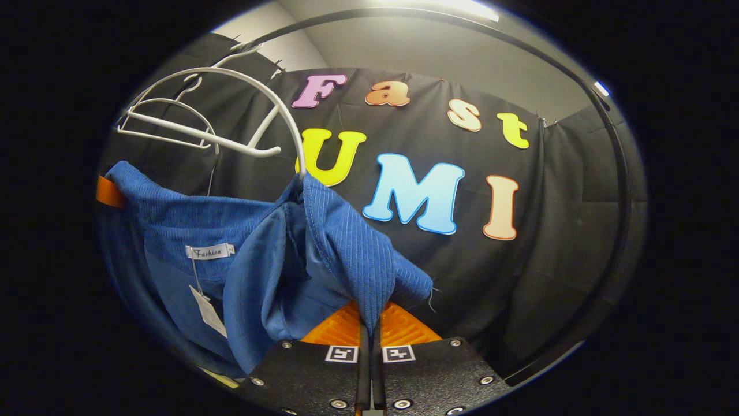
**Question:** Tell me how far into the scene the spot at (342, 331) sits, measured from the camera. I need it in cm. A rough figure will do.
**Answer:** 8 centimeters

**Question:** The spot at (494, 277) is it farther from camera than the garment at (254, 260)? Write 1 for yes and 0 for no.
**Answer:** 1

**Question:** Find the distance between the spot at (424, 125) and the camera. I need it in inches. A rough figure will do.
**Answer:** 28 inches

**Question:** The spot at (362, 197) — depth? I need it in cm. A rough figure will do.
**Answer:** 70 centimeters

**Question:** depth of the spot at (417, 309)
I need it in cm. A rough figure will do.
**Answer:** 61 centimeters

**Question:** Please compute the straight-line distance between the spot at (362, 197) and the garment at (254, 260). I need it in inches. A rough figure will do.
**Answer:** 23 inches

